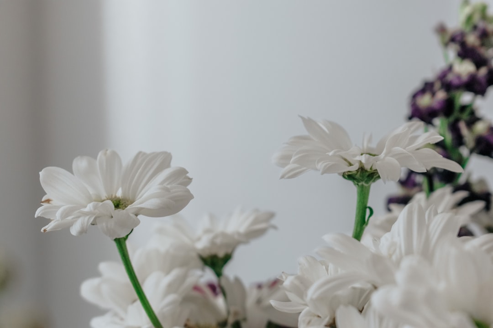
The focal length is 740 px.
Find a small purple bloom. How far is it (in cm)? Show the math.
Location: (430, 103)
Endpoints: (409, 115), (448, 94)
Size in the image = √((448 - 409)² + (115 - 94)²) = 44 px
Actual size ≈ 2.1 cm
Depth = focal length × actual size / size in the image = 740 × 2.1 / 44 = 35.3 cm
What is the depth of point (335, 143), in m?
0.26
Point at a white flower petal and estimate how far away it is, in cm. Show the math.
Location: (64, 187)
Endpoints: (39, 172), (90, 202)
Size in the image = √((90 - 39)² + (202 - 172)²) = 59 px
Actual size ≈ 1.9 cm
Depth = focal length × actual size / size in the image = 740 × 1.9 / 59 = 23.8 cm
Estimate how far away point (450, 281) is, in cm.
18.6
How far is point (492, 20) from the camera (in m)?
0.39
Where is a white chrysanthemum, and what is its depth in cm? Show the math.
Location: (367, 156)
Endpoints: (275, 154), (460, 166)
Size in the image = √((460 - 275)² + (166 - 154)²) = 185 px
Actual size ≈ 6.1 cm
Depth = focal length × actual size / size in the image = 740 × 6.1 / 185 = 24.4 cm
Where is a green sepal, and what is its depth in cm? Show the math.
Location: (362, 176)
Endpoints: (342, 176), (380, 176)
Size in the image = 380 - 342 = 38 px
Actual size ≈ 1.3 cm
Depth = focal length × actual size / size in the image = 740 × 1.3 / 38 = 25.3 cm
